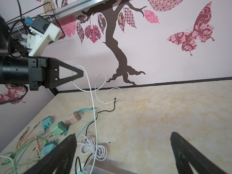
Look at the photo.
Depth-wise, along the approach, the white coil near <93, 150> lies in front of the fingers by 136 millimeters.
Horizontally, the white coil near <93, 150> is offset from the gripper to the left.
